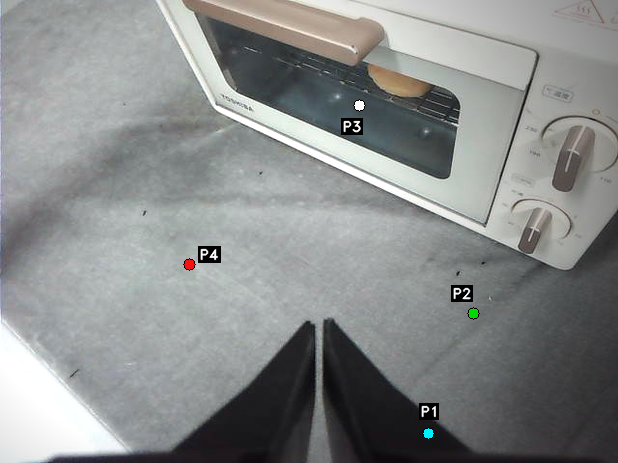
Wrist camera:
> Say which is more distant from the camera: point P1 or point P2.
point P2
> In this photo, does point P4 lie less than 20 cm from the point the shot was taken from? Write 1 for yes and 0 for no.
0
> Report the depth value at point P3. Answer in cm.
43.7
